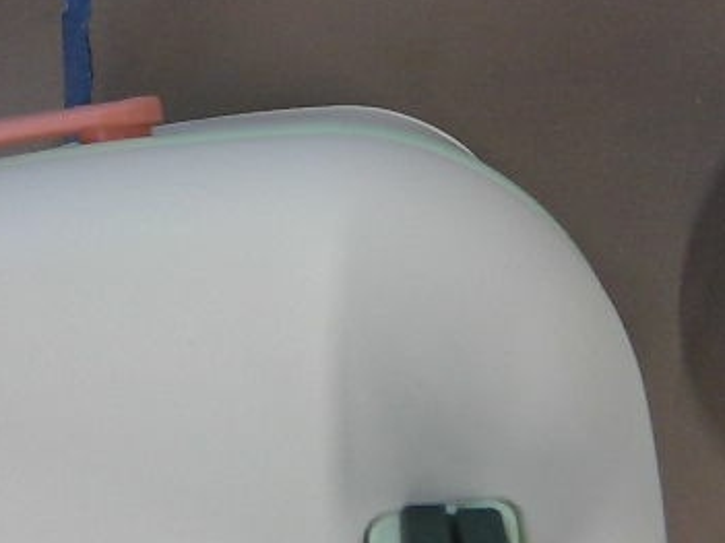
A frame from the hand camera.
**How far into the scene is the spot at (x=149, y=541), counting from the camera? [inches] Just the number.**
6.5

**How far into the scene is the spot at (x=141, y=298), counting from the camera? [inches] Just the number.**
6.2

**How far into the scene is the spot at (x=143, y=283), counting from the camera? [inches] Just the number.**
6.2

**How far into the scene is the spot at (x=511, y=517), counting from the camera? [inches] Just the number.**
6.4

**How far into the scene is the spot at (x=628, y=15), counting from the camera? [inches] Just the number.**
12.5

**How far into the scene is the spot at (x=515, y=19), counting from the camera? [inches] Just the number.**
12.5

